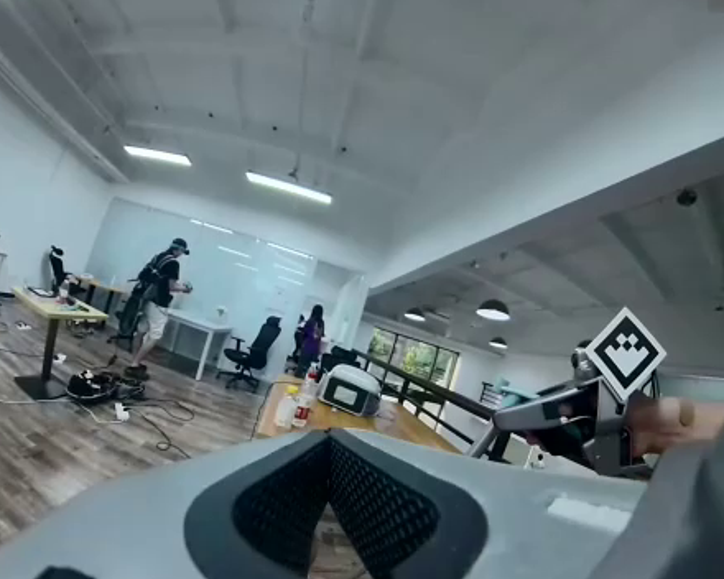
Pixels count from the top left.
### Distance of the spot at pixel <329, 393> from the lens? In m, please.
About 1.329 m

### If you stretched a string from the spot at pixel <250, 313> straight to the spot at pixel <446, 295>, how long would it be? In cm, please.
About 548.7 cm

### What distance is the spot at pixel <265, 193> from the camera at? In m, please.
About 4.281 m

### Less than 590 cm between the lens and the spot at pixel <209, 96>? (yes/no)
Yes

